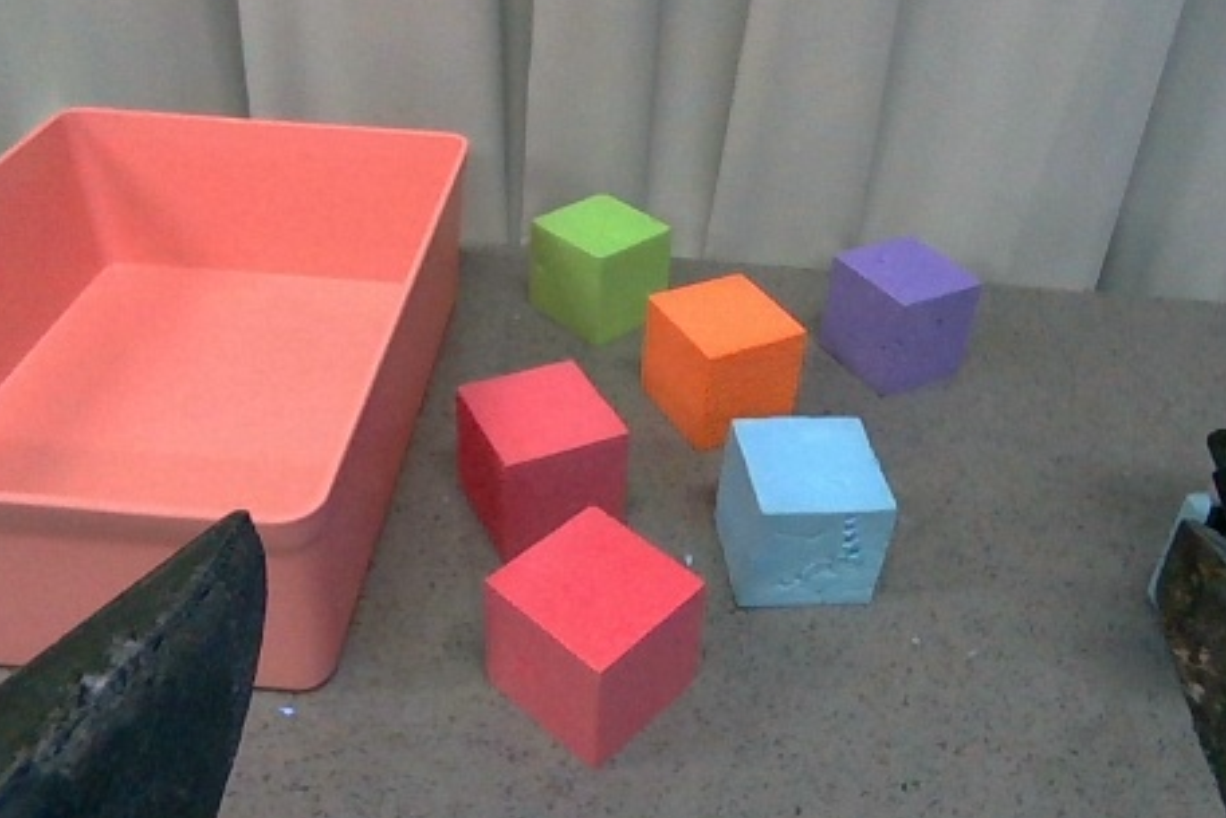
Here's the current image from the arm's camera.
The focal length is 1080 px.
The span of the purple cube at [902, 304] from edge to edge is 8 centimetres.
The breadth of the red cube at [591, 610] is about 8 centimetres.
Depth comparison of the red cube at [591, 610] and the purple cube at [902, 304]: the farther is the purple cube.
